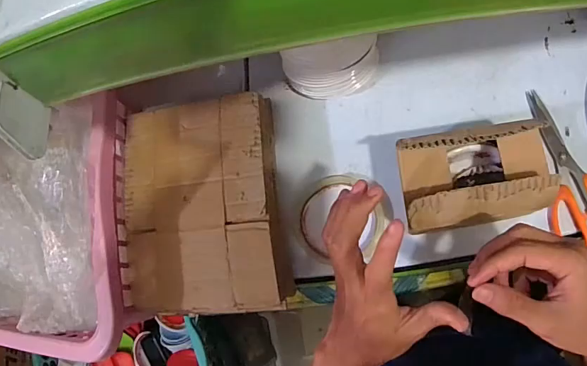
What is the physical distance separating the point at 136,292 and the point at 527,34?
1.702 feet

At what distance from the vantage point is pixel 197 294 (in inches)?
15.78

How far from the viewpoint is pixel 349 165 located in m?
0.461

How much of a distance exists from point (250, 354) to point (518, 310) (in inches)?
32.26

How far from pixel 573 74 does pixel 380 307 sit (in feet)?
1.162

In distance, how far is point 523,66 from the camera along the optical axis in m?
0.425

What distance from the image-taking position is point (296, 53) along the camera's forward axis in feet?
1.413

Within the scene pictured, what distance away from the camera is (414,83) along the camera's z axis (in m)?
0.457

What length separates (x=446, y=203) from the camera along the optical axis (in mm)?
328

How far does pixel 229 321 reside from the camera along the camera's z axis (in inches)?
38.61

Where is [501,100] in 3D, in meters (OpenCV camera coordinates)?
(0.224, -0.087, 0.426)

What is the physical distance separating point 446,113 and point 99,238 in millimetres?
374

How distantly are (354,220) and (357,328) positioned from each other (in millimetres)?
88

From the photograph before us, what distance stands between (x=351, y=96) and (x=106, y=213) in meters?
0.290

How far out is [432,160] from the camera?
1.162 feet

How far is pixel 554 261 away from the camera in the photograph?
0.243 metres

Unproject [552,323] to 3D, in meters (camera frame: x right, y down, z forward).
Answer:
(0.164, 0.102, 0.243)

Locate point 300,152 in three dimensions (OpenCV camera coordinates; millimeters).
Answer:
(7, -34, 481)
